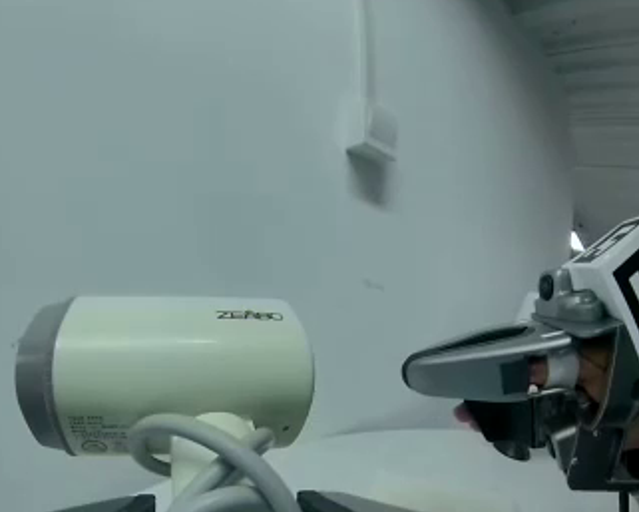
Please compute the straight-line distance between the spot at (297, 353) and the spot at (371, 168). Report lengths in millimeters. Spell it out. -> Five hundred twenty-five millimetres.
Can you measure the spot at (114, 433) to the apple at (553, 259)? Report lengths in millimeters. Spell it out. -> Can't see any apple.
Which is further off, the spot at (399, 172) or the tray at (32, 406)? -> No tray in view.
